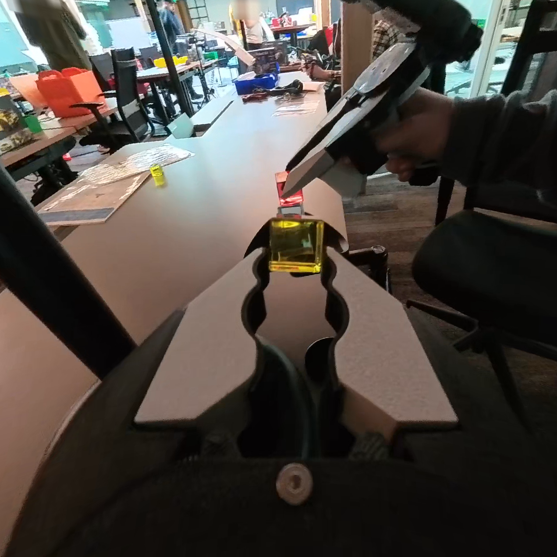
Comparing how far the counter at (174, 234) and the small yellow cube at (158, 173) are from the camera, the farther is the small yellow cube.
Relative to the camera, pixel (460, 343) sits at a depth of 103.1 cm.
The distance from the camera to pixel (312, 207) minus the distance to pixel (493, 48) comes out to -192.7 cm.
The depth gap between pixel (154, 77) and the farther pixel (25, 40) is 132.6 cm.
